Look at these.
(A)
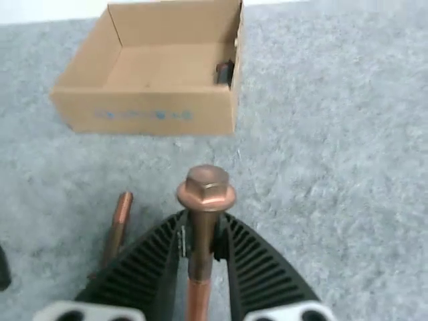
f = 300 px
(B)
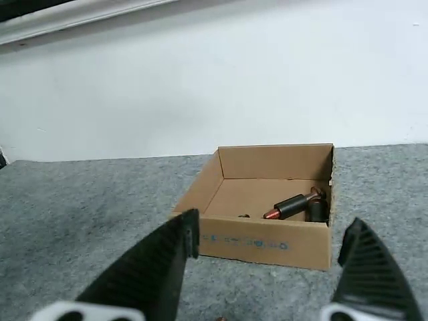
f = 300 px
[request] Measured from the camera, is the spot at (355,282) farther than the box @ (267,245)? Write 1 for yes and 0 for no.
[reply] 0
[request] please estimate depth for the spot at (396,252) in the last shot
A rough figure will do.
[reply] 268 mm
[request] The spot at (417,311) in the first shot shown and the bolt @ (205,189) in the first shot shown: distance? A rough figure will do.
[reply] 149 mm
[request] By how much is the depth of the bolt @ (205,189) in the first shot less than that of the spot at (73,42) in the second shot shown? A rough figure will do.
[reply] 379 mm
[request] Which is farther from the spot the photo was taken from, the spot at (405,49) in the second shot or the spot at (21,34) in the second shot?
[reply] The spot at (21,34) in the second shot
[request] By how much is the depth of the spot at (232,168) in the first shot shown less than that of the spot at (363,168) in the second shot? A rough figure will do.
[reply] 150 mm
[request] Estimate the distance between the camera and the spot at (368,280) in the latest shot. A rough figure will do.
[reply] 85 mm
